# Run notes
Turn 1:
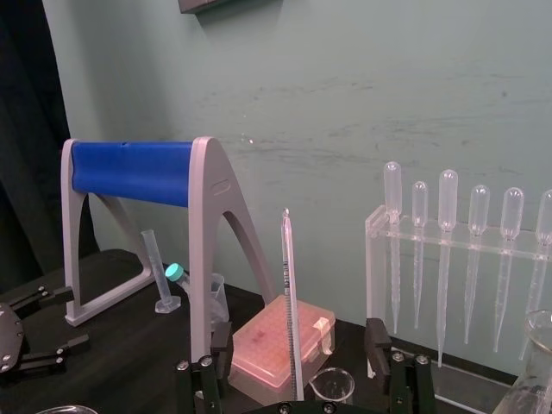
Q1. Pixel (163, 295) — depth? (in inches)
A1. 21.4 in

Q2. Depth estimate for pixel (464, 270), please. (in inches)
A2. 22.7 in

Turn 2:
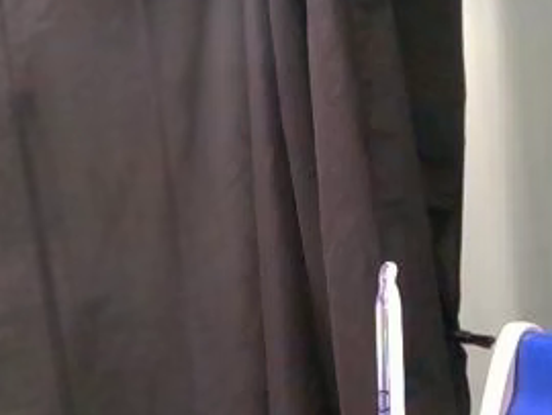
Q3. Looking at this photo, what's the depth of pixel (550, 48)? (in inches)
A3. 42.9 in

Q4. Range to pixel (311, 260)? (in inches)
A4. 37.7 in

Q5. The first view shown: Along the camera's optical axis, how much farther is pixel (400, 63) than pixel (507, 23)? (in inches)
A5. 3.7 in

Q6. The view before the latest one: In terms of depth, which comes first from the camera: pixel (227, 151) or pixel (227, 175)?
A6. Pixel (227, 175)

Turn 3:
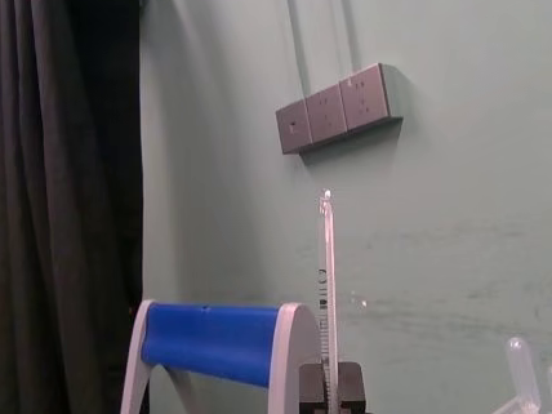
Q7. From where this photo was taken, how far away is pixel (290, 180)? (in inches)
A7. 39.7 in

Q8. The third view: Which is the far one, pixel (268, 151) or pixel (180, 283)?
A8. Pixel (180, 283)

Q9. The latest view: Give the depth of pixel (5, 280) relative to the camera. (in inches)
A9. 44.3 in

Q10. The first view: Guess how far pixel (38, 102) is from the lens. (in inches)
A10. 31.0 in

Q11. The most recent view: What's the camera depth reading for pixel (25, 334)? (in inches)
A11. 40.5 in

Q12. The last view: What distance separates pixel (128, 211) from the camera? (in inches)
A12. 50.8 in

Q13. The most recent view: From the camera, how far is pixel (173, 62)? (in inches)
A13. 52.7 in

